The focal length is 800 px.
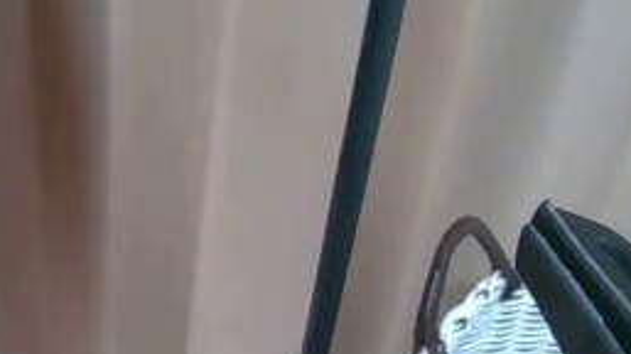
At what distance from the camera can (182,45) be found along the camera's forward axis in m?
0.732

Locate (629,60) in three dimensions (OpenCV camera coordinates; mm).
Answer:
(266, -98, 756)

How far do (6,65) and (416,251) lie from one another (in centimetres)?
44.1

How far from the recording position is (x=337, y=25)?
2.428ft

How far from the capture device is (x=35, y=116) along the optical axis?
72.6cm

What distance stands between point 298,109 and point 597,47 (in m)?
0.262

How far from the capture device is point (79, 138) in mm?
739

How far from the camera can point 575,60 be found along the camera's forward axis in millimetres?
758

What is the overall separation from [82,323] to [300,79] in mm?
357

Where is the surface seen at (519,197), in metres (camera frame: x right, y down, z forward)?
(0.191, 0.022, 0.809)

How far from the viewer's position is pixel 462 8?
74.2cm

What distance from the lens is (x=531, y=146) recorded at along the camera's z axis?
2.610ft

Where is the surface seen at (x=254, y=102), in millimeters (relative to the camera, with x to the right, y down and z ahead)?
(-60, -70, 769)

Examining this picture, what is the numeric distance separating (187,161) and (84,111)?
117mm

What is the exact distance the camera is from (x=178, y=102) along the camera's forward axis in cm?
76.0

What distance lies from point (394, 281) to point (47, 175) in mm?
370

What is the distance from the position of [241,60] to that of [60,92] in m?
0.169

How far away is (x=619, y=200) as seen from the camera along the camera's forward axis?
829 millimetres
